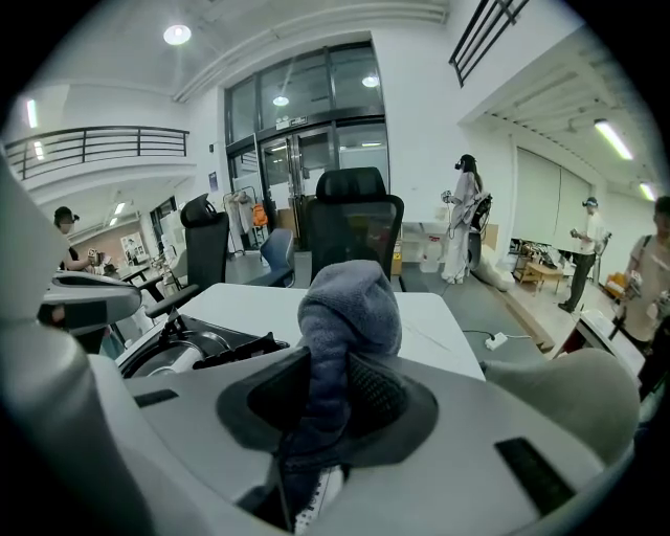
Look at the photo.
The camera depth at point (x=197, y=357) is 13cm.
The camera depth at the cloth seen at (x=350, y=304) is 9cm.
The camera depth at point (x=322, y=155) is 253cm.
